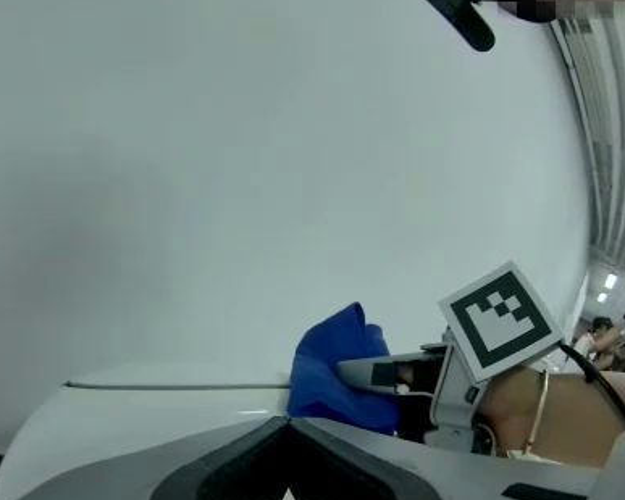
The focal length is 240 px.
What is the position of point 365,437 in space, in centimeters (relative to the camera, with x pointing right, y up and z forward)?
(2.3, -7.3, 7.8)

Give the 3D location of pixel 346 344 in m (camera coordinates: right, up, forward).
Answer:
(0.038, -0.100, 0.247)

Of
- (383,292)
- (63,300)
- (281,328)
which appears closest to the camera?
(63,300)

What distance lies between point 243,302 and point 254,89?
378mm

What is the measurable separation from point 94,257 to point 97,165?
0.469ft

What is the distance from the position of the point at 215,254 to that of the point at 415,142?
522 mm

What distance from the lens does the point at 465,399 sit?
0.131m

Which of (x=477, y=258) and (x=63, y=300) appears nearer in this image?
(x=63, y=300)

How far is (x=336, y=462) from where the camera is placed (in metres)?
0.062

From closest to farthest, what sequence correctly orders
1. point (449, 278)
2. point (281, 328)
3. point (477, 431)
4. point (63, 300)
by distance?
point (477, 431)
point (63, 300)
point (281, 328)
point (449, 278)

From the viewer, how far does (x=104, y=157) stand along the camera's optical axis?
288 millimetres

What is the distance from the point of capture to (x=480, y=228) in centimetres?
79.9

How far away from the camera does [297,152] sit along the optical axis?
17.37 inches

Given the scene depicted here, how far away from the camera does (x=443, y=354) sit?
0.569 feet

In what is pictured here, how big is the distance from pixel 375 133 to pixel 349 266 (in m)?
0.294

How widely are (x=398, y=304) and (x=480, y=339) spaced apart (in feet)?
1.782

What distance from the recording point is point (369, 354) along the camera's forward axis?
23.7 centimetres

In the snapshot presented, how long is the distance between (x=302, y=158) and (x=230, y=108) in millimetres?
151

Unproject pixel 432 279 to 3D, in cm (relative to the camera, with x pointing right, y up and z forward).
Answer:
(36.5, -8.1, 71.8)

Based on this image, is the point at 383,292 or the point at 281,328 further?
the point at 383,292

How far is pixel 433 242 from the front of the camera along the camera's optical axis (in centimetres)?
68.0

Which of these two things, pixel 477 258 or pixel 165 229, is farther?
pixel 477 258

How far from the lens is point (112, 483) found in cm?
3.3
